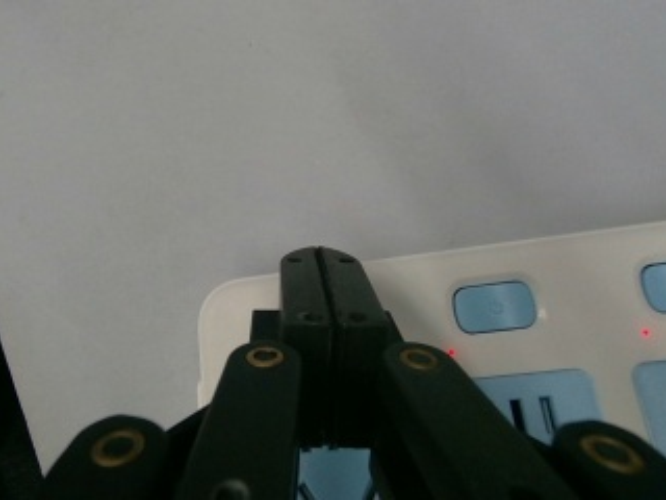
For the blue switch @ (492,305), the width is 1.1 centimetres.
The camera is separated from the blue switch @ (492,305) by 10.8 centimetres.
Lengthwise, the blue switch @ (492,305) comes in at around 1.8 centimetres.
